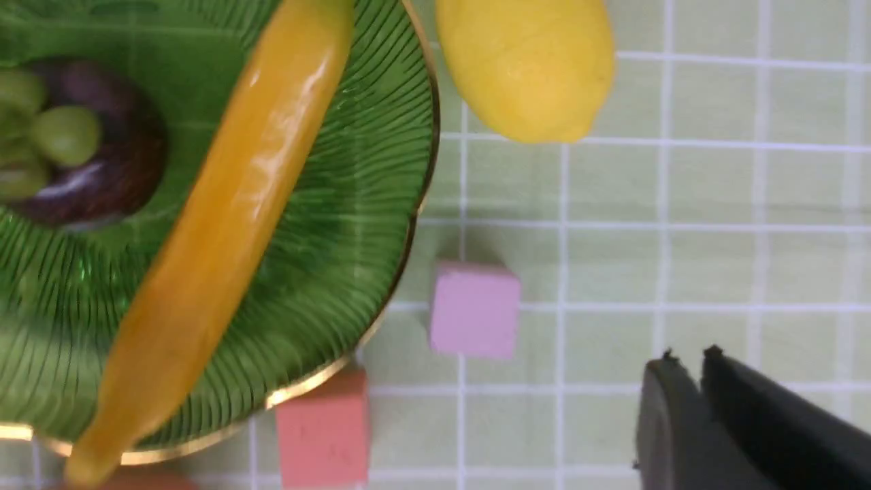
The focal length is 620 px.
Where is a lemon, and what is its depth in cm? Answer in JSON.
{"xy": [527, 48], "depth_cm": 24.7}
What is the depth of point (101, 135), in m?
0.237
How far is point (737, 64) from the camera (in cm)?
31.0
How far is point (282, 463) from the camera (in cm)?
25.8
